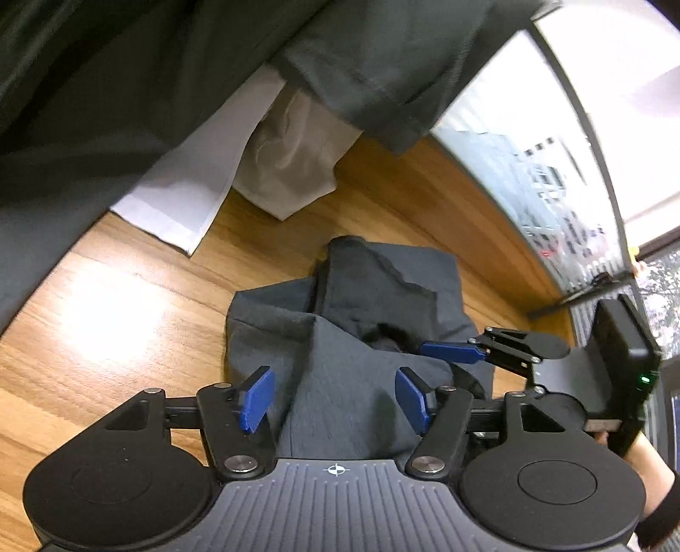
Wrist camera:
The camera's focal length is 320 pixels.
From where this photo was taken, how far away is point <511, 272>?
615 millimeters
What is the distance between point <297, 221> and the wooden desk at <106, 318>, measured point to point?
221 millimeters
For this image, is the camera closer to point <315, 78> or not, when compared with point <297, 221>?
yes
Depth-wise, point <98, 413> or point <451, 173>: which comes first?
point <98, 413>
What's the distance to the wooden desk at <106, 318> from the camera position?
181 millimeters
How far from point <451, 173> is point <315, 78>?
308 millimeters
How much further away from here is point <460, 193> than point <395, 142>?
247 millimeters
